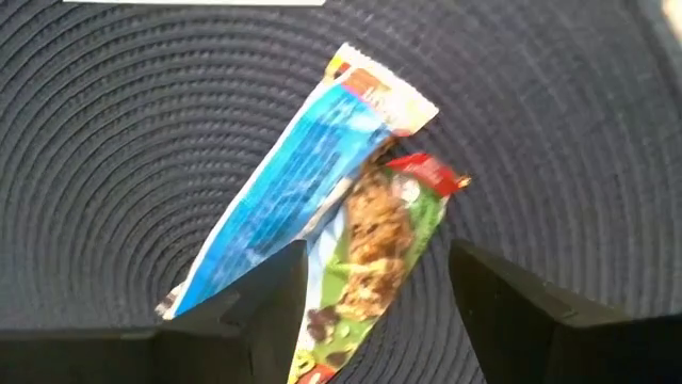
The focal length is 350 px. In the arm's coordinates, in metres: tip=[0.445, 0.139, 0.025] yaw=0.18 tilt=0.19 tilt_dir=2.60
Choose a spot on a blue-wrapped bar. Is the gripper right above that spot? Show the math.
Blue-wrapped bar: at (288, 182)
Going straight down, the gripper lands at: (380, 243)
Offset right in the image ≈ -0.030 m
Offset up in the image ≈ 0.021 m
Image right, in the arm's axes = (cos(yaw), sin(yaw)) = (cos(0.18), sin(0.18)) = (0.984, 0.179)
Image up, in the arm's axes = (-sin(yaw), cos(yaw)) = (-0.179, 0.984)
Move = offset right × image right + offset up × image up = -0.030 × (0.984, 0.179) + 0.021 × (-0.179, 0.984) = (-0.033, 0.015) m
Target = tip + move = (0.445, 0.139) + (-0.033, 0.015) = (0.412, 0.154) m
Length of the move = √((-0.033)² + 0.015²) = 0.036 m
Lined up (within 0.02 m)? 0.036 ≥ 0.02, so no
